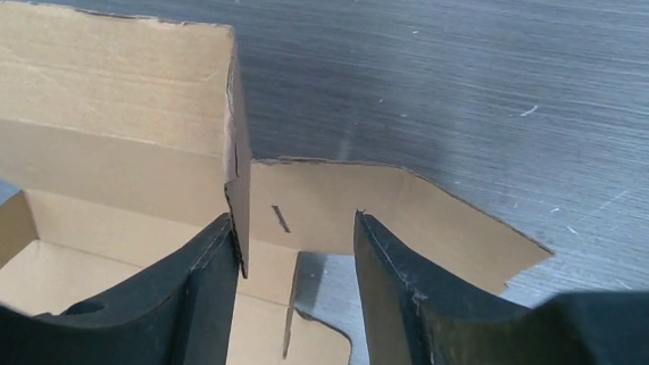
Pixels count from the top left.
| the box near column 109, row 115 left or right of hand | Left. |
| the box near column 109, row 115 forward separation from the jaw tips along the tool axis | 0.04 metres. |
